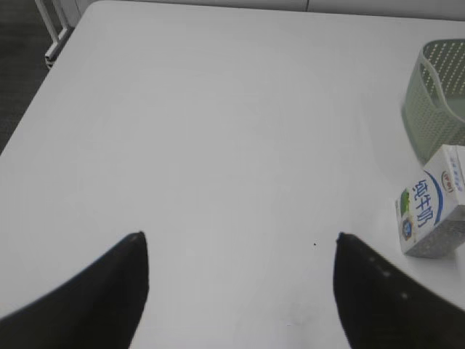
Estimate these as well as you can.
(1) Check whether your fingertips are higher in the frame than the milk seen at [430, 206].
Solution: no
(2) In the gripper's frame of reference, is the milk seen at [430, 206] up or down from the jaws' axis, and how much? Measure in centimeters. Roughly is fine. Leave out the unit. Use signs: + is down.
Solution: 8
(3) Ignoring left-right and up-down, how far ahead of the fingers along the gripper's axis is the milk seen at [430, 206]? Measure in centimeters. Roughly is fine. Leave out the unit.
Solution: 20
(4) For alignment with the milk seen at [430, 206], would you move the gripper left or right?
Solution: right
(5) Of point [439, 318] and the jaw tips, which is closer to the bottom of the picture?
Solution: point [439, 318]
